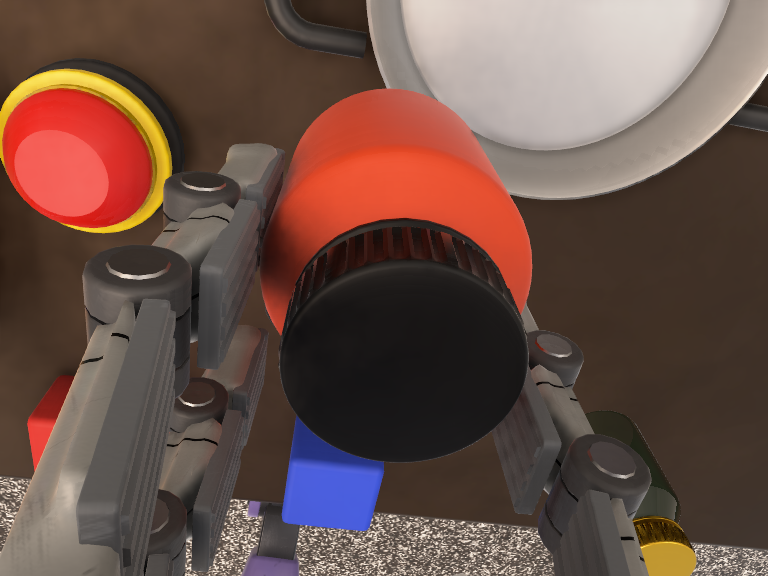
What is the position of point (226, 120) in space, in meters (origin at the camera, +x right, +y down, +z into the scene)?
(-0.071, -0.075, 0.272)

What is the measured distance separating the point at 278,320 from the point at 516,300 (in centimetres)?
5.1

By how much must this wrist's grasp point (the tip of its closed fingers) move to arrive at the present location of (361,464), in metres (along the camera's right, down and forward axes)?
(-0.009, 0.082, 0.162)

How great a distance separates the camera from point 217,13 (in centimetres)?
25.0

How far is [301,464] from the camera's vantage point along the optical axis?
0.311 metres

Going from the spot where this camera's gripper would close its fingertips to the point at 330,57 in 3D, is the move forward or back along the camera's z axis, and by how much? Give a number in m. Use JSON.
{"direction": "forward", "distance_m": 0.106}

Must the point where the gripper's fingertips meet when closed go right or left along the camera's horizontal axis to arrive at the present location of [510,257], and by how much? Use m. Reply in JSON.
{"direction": "right", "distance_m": 0.028}

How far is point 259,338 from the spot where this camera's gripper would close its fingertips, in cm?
3.7

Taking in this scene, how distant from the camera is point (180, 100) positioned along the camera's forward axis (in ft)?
0.875

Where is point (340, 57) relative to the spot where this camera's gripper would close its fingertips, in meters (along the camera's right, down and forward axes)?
(-0.016, -0.110, 0.106)

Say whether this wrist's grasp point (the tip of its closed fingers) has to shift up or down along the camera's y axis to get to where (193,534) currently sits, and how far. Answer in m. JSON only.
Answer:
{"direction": "down", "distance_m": 0.039}

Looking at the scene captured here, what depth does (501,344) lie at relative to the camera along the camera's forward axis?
0.330 ft

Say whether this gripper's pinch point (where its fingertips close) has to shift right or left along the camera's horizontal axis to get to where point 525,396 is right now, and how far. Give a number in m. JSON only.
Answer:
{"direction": "right", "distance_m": 0.032}

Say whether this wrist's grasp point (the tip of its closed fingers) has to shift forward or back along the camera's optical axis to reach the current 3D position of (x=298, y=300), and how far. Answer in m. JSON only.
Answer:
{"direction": "back", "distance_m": 0.055}

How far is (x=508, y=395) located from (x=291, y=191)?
0.191ft

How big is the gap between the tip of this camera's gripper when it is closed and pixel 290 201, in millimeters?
46

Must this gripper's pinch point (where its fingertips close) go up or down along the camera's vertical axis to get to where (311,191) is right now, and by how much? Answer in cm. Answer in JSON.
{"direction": "up", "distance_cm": 3.0}

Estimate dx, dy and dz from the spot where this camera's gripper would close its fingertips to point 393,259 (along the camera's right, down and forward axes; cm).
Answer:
(0.4, -1.5, -6.0)

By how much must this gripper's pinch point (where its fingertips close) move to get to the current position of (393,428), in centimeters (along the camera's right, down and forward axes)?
(0.4, 1.5, -4.5)

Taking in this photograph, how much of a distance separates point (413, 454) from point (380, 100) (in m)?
0.090
